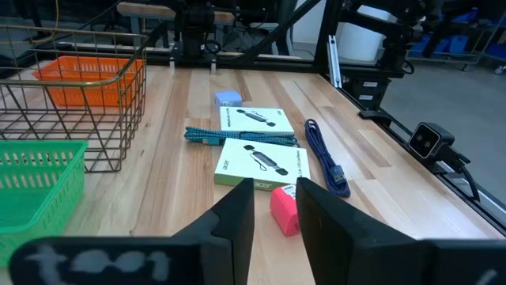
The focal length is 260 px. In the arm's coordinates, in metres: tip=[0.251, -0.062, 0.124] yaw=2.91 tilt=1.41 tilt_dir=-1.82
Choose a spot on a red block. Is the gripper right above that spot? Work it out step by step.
Red block: at (282, 210)
Where the gripper would land: below the image
Error right in the image ~ 0.028 m
Error up in the image ~ 0.102 m
Image right, in the arm's axes = (cos(yaw), sin(yaw)) = (cos(2.91), sin(2.91)) = (-0.973, 0.230)
Image up, in the arm's axes = (-sin(yaw), cos(yaw)) = (-0.230, -0.973)
Move = error right * image right + error up * image up = 0.028 * (-0.973, 0.230) + 0.102 * (-0.230, -0.973) = (-0.051, -0.093) m
Goal = tip + move = (0.251, -0.062) + (-0.051, -0.093) = (0.200, -0.155) m
Length of the move = sqrt((-0.051)**2 + (-0.093)**2) = 0.106 m
Lined up (within 0.02 m)? 0.106 >= 0.02, so no
